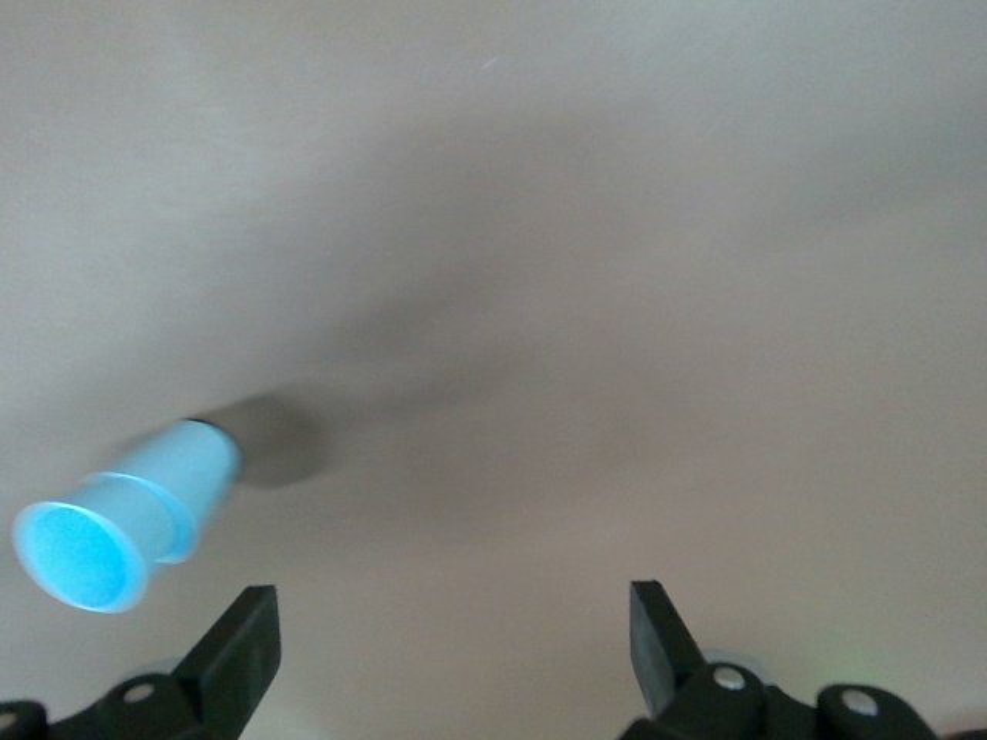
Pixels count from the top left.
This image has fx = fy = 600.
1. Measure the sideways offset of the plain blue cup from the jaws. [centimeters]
left 23.6 centimetres
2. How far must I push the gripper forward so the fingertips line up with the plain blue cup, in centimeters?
19.6 centimetres
